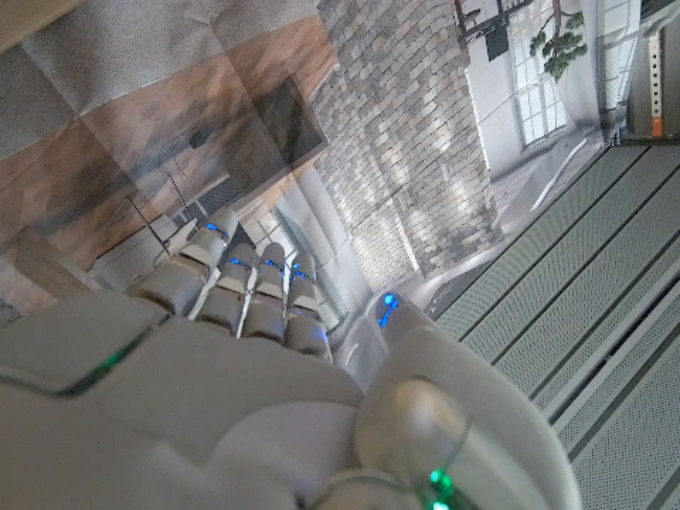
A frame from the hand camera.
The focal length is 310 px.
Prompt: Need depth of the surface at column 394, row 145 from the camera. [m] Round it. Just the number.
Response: 0.65

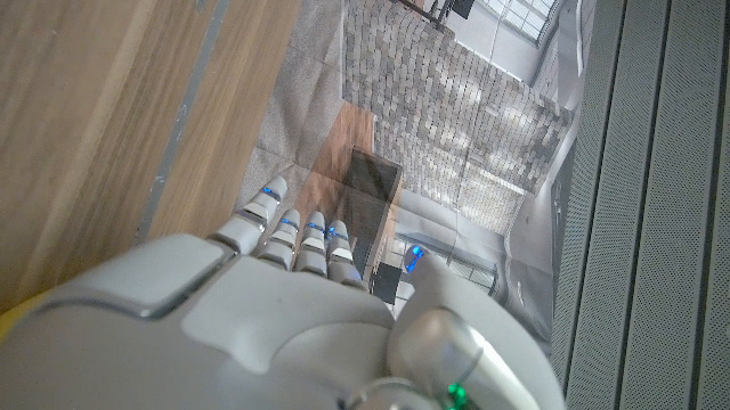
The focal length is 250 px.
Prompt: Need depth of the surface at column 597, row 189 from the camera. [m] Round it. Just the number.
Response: 1.32

